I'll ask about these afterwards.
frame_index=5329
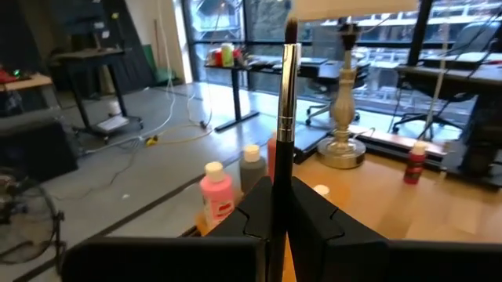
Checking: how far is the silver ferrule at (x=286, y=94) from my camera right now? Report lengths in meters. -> 0.09
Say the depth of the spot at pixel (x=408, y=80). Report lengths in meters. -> 1.11
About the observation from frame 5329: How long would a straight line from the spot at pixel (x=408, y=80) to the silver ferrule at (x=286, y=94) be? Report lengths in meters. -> 1.25
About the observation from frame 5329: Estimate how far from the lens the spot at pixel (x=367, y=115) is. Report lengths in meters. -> 3.22
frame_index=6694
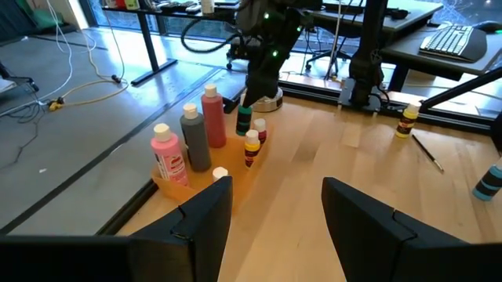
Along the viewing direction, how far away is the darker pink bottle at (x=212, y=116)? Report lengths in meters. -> 0.60
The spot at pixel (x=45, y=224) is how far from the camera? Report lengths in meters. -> 1.45
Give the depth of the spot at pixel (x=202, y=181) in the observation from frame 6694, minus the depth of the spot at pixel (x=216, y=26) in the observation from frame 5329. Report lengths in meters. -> -3.85
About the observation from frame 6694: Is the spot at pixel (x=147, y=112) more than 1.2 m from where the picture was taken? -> Yes.
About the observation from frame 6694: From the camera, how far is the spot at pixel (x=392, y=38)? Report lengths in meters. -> 1.05
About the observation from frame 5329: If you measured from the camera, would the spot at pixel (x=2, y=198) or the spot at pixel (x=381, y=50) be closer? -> spot at pixel (x=2, y=198)
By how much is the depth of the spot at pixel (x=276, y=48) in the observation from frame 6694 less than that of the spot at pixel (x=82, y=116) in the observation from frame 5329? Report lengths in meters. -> 2.39
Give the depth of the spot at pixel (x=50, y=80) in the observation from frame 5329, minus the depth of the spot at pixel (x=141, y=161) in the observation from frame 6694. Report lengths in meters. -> 0.40
